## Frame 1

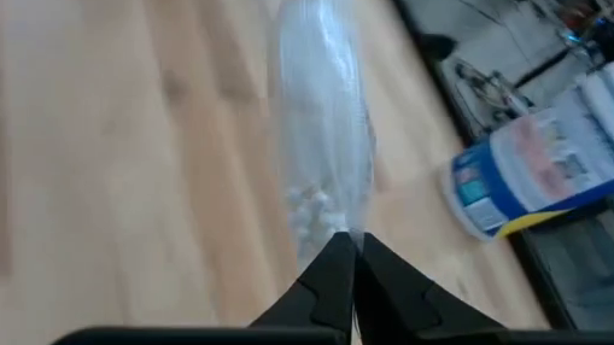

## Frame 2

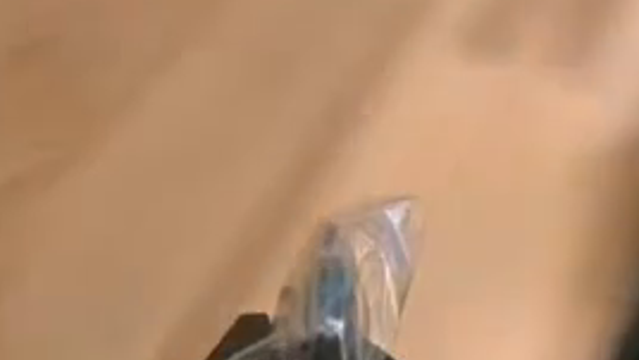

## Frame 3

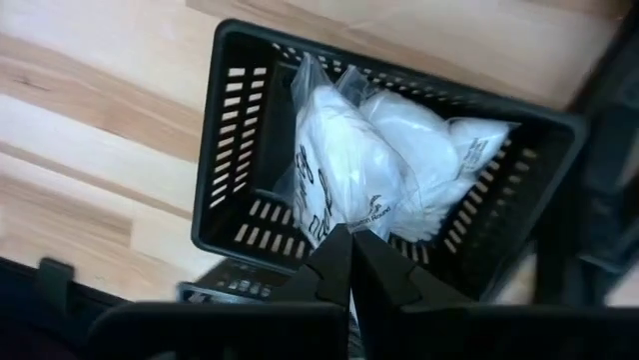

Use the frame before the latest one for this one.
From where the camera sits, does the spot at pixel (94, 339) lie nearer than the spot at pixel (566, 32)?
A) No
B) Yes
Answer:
B
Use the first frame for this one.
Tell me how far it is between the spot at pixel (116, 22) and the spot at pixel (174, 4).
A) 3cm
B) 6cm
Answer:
B
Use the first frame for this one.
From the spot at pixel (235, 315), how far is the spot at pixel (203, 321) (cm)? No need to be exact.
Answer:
2cm
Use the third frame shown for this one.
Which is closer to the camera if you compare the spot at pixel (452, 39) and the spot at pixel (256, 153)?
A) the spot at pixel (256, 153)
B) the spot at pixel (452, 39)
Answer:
B
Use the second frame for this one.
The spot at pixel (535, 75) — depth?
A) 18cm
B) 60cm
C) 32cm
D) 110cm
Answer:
C
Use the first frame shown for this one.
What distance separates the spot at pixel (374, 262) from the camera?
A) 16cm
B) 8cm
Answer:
B
